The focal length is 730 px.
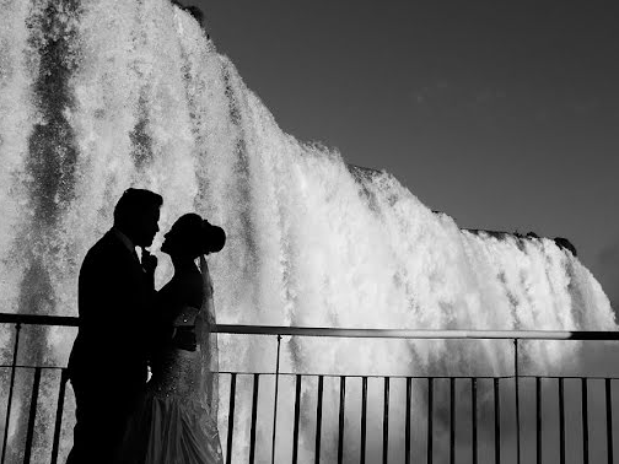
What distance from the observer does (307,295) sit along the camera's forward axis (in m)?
14.9

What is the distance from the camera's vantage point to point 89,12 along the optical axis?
1101cm

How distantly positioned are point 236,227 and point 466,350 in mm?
12101

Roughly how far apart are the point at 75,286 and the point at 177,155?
2.92 m

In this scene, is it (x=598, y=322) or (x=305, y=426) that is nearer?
(x=305, y=426)

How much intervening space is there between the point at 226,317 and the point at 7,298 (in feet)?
11.4

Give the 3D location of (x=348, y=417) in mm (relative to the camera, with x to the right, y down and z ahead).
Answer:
(941, 4445, 17461)

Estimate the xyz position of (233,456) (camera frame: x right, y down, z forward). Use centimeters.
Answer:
(-117, 351, 1160)

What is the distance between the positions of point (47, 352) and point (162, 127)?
157 inches

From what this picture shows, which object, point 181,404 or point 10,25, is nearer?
point 181,404

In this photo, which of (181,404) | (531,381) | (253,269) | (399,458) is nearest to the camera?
(181,404)

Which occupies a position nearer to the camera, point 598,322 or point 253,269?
point 253,269

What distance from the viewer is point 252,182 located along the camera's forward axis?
1327 cm

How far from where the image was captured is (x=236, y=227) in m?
12.6

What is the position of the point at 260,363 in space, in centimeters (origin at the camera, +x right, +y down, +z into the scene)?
(-86, 239, 1335)

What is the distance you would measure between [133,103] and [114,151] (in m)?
0.90

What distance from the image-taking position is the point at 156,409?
3846 mm

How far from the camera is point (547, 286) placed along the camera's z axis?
27992 millimetres

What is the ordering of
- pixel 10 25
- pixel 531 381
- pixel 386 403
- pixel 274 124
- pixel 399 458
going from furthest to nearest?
pixel 531 381, pixel 399 458, pixel 274 124, pixel 10 25, pixel 386 403

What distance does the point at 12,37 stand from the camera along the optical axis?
397 inches

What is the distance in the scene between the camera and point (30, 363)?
9775 millimetres

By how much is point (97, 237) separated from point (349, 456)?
886 centimetres

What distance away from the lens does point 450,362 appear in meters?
22.2
